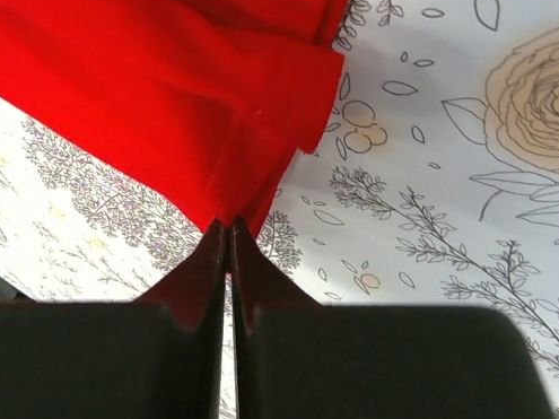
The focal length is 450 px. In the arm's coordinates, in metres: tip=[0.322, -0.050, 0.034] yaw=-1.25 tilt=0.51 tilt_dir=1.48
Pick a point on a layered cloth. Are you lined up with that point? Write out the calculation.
Layered cloth: at (238, 198)
Spot straight below the gripper: (259, 184)
Gap right in the picture ≈ 0.000 m
Gap up in the picture ≈ 0.006 m (measured in the arm's xy plane; from this camera angle, the point appears below the landing spot)
Picture right, in the arm's axes = (cos(yaw), sin(yaw)) = (cos(-1.25), sin(-1.25)) = (0.315, -0.949)
Picture up, in the arm's axes = (-sin(yaw), cos(yaw)) = (0.949, 0.315)
Move = gap right × picture right + gap up × picture up = 0.000 × (0.315, -0.949) + 0.006 × (0.949, 0.315) = (0.006, 0.002) m
New position = tip + move = (0.322, -0.050) + (0.006, 0.002) = (0.328, -0.048) m
Length of the move = √(0.006² + 0.002²) = 0.006 m
Lined up (within 0.02 m)? 0.006 < 0.02, so yes
